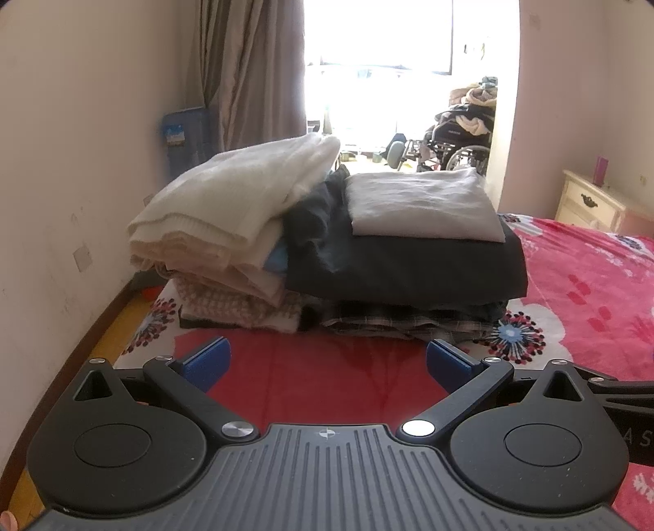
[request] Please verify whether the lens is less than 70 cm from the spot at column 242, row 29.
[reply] No
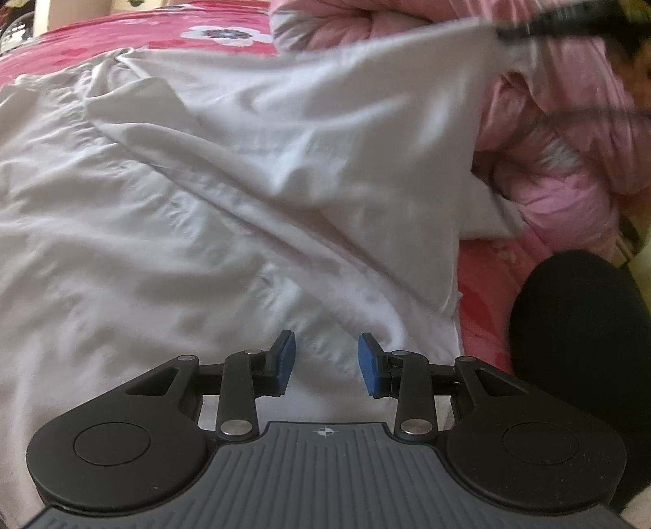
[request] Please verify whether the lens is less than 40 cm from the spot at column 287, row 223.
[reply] Yes
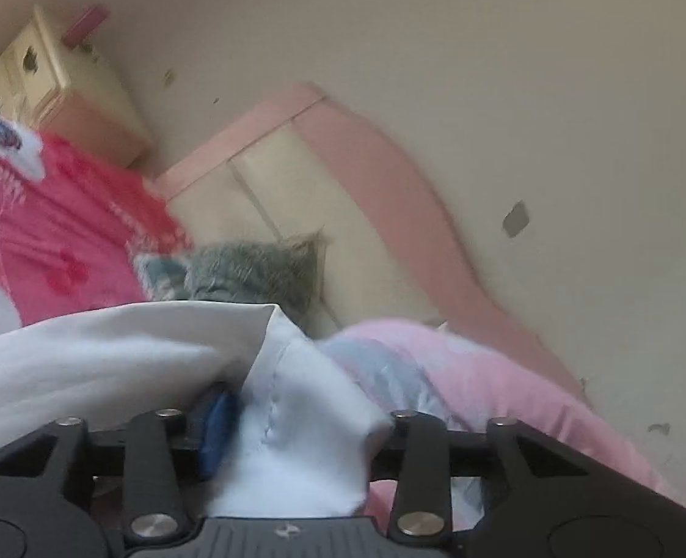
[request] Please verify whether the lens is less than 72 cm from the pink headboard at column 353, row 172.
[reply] No
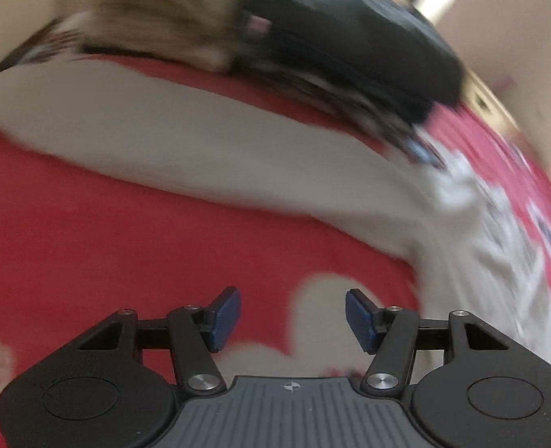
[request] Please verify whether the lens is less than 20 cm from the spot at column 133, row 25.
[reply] No
